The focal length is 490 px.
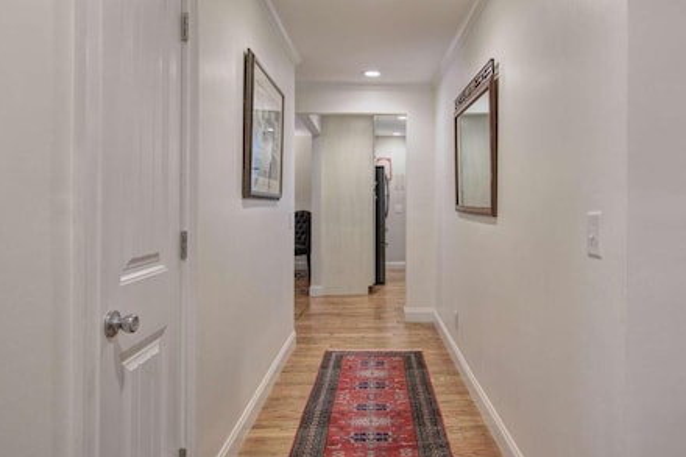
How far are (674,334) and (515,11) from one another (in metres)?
1.59

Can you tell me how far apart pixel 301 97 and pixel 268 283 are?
2.45 m

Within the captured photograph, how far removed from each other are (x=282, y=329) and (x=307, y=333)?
3.10 feet

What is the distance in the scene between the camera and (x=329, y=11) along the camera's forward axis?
3.09 metres

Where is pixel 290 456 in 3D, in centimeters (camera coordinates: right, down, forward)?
(-24, 109, 243)

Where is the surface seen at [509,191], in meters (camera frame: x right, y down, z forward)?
(0.80, -0.18, 2.26)

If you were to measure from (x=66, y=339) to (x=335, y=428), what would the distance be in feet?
6.20

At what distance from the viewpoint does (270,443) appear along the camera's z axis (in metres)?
2.56

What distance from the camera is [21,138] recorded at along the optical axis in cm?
97

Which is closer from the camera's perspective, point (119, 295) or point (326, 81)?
point (119, 295)

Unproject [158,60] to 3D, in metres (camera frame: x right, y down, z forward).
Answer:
(-0.56, -0.52, 1.54)

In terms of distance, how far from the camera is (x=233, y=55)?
229 cm

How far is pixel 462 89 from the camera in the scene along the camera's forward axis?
341 centimetres

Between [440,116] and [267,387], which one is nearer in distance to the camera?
[267,387]

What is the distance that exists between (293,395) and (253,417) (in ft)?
1.50

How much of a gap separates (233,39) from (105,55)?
1172 millimetres

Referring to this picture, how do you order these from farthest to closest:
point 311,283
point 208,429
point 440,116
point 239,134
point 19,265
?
point 311,283, point 440,116, point 239,134, point 208,429, point 19,265

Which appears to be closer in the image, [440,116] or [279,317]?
[279,317]

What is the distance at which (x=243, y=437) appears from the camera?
257cm

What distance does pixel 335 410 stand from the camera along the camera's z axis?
2.93m

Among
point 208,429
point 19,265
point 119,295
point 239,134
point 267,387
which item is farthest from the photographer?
point 267,387

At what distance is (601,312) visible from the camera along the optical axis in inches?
52.7

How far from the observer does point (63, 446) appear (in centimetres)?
111
